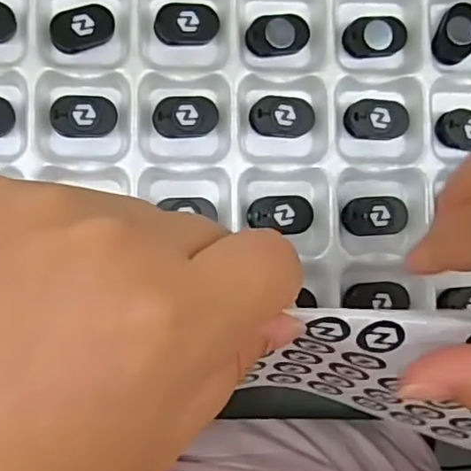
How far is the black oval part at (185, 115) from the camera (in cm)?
27.0
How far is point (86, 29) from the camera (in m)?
0.27
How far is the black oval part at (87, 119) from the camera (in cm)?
26.7
